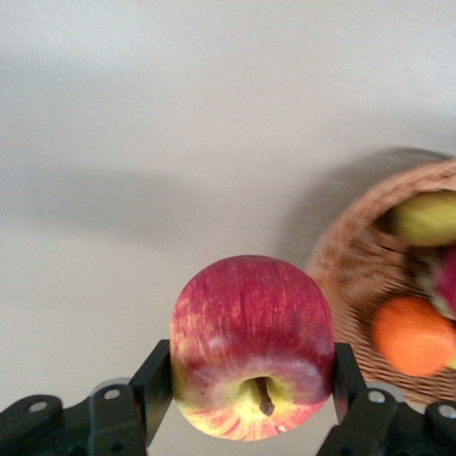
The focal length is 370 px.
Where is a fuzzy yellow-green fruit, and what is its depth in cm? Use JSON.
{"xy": [444, 218], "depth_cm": 28.9}
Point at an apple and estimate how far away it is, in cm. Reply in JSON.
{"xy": [252, 339], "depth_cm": 12.8}
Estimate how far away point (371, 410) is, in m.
0.105
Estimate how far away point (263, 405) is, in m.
0.139
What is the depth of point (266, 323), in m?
0.130
